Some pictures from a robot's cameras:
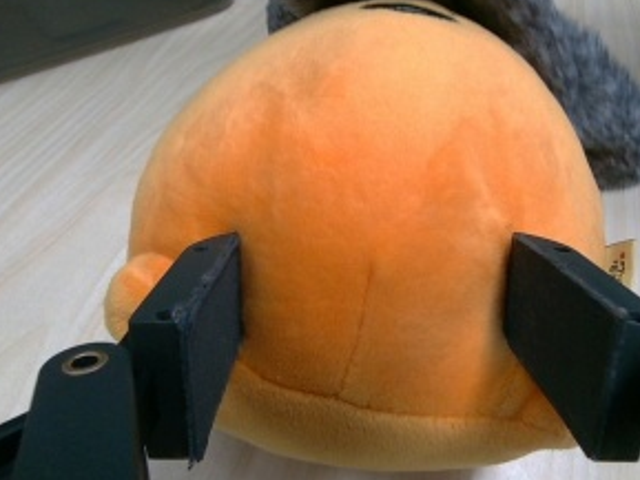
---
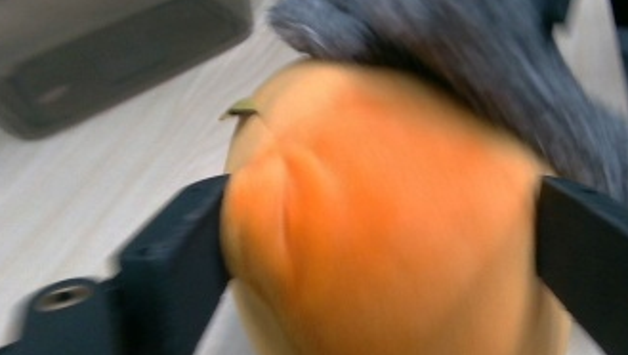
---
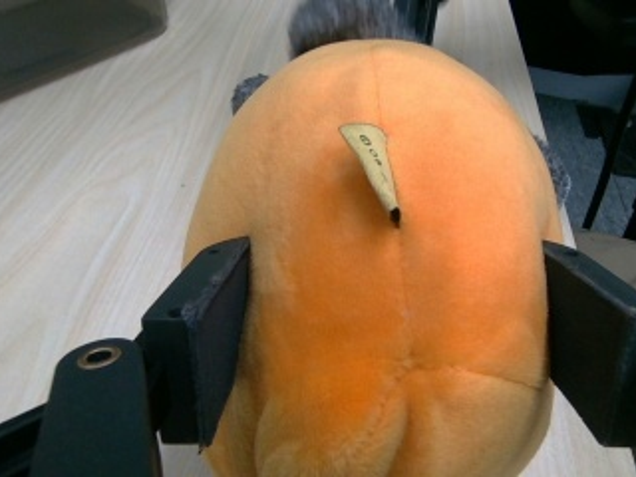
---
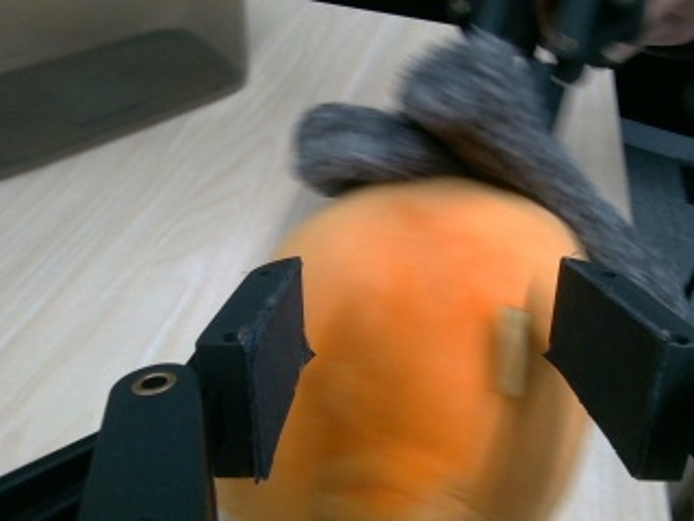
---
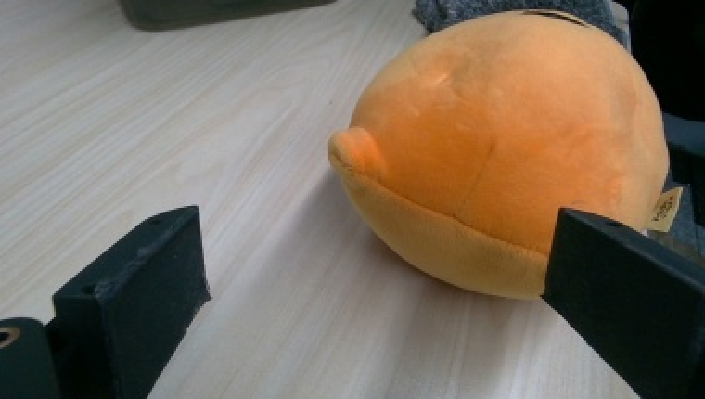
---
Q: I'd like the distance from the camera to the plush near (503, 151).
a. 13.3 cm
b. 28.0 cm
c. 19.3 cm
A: a
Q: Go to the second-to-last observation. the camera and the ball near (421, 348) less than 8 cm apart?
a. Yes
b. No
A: b
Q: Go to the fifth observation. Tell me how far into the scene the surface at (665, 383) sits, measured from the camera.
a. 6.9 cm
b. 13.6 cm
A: a
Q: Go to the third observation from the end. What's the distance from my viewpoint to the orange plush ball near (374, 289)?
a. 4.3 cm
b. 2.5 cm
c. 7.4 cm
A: c
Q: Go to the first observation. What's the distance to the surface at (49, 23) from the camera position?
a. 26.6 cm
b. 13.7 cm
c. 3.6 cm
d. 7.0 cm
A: a
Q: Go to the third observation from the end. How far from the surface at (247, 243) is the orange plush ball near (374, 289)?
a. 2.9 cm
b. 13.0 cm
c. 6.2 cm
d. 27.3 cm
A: a
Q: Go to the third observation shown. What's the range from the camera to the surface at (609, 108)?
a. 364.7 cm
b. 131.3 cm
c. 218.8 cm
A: b
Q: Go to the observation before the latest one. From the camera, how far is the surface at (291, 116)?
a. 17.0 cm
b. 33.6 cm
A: b
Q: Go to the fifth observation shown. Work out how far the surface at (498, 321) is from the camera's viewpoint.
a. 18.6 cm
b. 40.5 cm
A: a
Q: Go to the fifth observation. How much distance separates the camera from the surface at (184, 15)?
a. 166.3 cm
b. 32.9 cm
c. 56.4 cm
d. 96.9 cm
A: b
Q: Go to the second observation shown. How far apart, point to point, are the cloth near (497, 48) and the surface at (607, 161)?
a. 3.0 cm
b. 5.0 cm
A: b
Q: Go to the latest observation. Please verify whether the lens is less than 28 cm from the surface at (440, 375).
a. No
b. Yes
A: b
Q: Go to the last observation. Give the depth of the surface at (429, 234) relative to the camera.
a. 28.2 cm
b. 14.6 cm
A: b
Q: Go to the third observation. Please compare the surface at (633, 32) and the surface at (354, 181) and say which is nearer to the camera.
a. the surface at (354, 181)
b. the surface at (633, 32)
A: a
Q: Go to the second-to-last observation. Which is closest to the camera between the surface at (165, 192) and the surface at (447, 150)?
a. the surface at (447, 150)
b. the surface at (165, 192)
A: a
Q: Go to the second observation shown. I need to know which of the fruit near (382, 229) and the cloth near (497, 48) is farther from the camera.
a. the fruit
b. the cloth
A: b
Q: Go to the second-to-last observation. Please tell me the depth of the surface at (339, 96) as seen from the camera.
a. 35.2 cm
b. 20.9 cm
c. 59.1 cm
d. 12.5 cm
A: a
